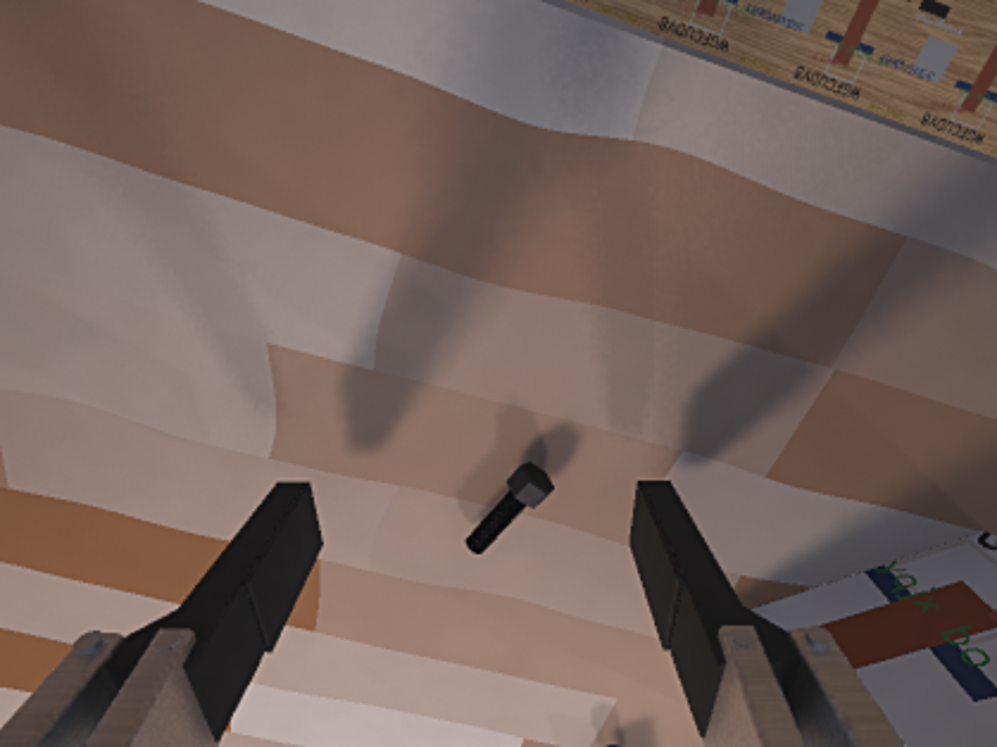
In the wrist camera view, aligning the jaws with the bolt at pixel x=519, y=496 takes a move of 0.014 metres right and 0.003 metres up.
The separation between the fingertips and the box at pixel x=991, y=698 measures 0.151 metres.
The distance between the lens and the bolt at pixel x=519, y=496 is 0.161 metres.
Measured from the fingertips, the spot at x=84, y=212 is 0.136 metres away.
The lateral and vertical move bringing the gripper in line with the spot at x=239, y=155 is 0.059 metres left and 0.098 metres up.
